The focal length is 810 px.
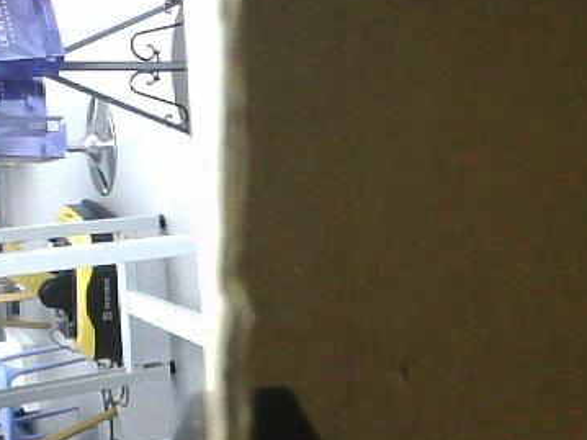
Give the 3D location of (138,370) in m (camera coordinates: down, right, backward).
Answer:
(0.673, -0.693, -3.557)

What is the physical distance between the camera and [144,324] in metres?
3.647

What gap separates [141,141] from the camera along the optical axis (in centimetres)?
356.1

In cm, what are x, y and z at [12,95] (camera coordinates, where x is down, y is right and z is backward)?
(-39.7, -89.5, -253.3)

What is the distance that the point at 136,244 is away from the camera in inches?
90.90

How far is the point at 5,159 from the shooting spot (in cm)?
250.7

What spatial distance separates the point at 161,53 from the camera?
3.153m

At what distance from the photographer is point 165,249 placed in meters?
2.350

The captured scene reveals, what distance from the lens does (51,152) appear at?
2519mm

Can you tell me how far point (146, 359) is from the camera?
3672 millimetres

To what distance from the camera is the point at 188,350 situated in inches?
131.05
